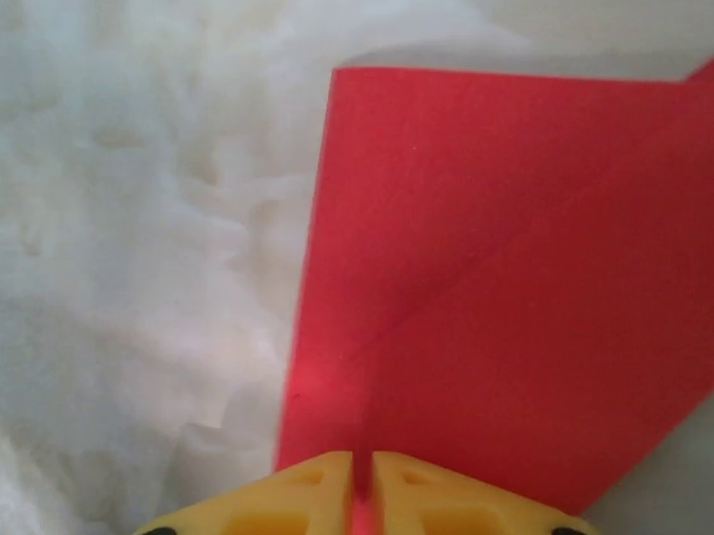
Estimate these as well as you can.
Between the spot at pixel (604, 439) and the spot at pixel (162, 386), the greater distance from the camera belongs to the spot at pixel (162, 386).
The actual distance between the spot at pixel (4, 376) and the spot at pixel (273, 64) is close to 15.9 cm.
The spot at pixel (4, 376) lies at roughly 18.0 cm from the camera.
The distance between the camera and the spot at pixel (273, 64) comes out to 9.6 cm.
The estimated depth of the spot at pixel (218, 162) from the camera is 10.7 cm.
